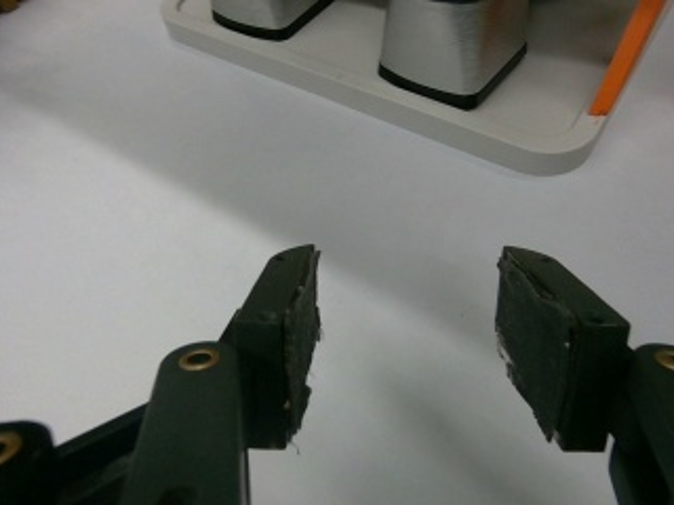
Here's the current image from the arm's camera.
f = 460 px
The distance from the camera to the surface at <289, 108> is 21.4 cm.
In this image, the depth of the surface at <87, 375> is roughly 15.3 cm.
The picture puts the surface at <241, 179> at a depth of 19.3 cm.
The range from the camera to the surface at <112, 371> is 15.3 cm.
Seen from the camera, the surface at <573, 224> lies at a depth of 15.9 cm.
